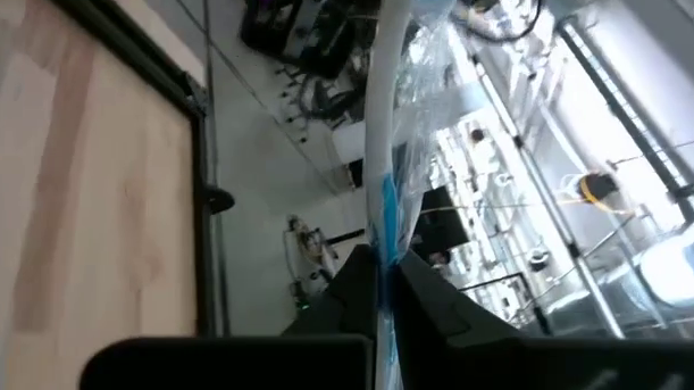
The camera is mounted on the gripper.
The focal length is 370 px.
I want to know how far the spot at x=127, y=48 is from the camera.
51.8 centimetres from the camera.
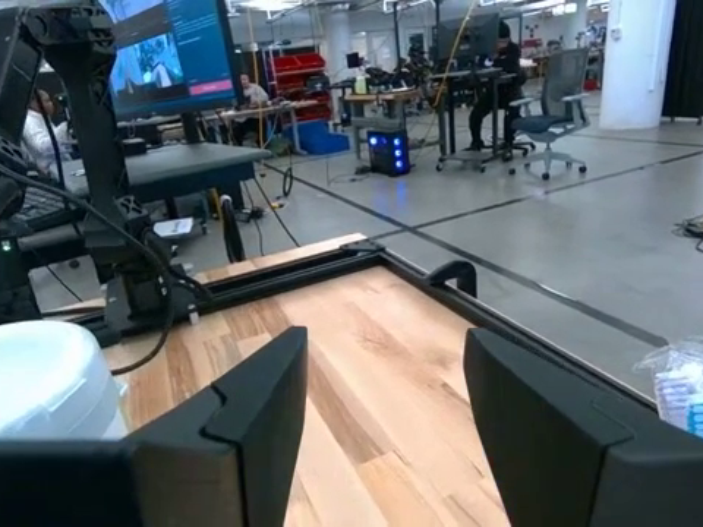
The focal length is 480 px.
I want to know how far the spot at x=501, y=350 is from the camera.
9.0 centimetres from the camera.
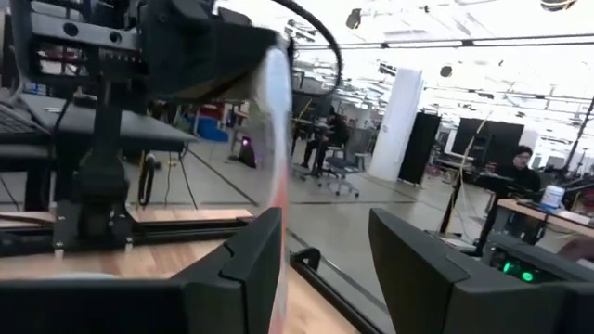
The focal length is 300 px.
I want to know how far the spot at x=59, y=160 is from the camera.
83.9 centimetres from the camera.
